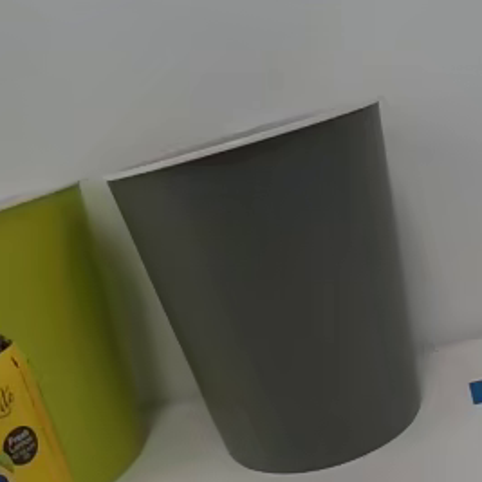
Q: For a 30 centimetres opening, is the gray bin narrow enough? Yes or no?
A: yes
